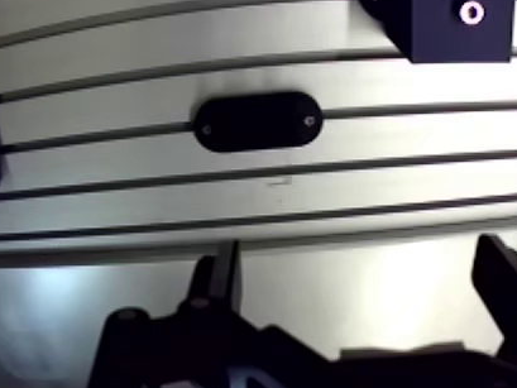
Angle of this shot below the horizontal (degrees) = 59
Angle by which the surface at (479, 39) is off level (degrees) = 2
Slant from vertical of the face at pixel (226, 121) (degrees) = 75
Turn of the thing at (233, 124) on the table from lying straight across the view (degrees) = 6
